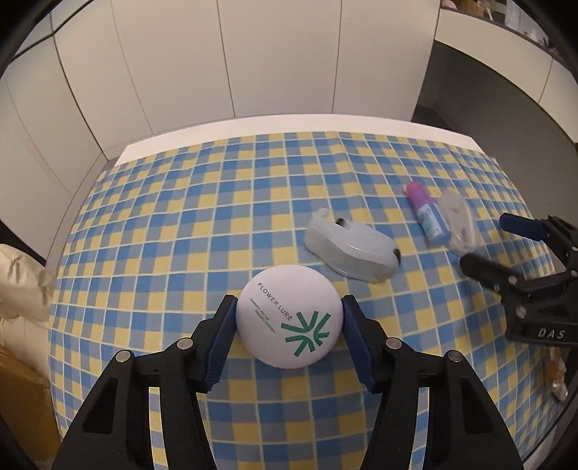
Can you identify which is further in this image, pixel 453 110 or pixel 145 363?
pixel 453 110

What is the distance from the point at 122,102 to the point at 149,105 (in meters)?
0.167

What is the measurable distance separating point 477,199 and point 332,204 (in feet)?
0.557

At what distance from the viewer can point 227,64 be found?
66.8 centimetres

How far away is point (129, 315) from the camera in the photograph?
12.0 cm

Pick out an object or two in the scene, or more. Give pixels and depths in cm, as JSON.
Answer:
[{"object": "translucent clip-lid box", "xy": [460, 224], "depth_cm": 14.4}, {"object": "bare white strip", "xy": [289, 124], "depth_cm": 22.1}, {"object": "round white powder compact", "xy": [289, 316], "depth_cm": 10.4}]

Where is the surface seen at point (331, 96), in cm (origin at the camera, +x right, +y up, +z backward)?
(19.9, 67.7, -83.3)

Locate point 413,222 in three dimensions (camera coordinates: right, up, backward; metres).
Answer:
(0.098, 0.018, -0.154)

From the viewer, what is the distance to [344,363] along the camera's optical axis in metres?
0.109

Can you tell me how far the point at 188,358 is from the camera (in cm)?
6.6

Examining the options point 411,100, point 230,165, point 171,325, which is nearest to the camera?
point 171,325

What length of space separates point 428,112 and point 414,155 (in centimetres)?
164.9

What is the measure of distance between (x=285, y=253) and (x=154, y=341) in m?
0.104

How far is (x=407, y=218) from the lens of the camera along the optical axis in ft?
0.513

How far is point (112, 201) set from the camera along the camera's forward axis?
175 millimetres

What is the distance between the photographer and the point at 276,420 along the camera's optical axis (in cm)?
9.3

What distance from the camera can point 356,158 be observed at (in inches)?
7.51

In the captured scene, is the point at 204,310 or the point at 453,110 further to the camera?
the point at 453,110
